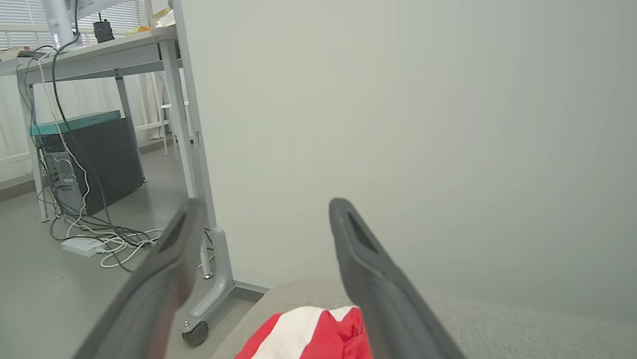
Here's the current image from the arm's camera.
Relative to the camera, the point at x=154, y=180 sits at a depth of 84.0 inches.
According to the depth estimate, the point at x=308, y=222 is 30.2 inches from the camera.
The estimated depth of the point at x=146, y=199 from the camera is 71.8 inches.
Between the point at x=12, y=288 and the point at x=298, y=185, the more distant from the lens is the point at x=12, y=288.
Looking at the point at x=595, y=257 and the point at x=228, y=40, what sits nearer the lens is the point at x=595, y=257.
